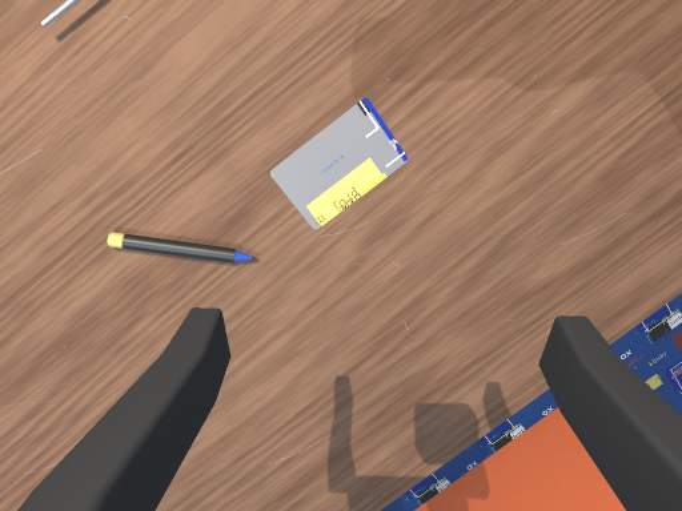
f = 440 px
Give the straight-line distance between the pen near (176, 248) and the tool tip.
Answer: 21.8 cm
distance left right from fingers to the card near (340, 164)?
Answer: 2.0 cm left
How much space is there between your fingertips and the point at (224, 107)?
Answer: 22.4 cm
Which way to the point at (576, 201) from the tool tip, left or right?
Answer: right
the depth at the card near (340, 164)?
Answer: 31.1 cm
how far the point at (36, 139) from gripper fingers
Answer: 28.0 cm
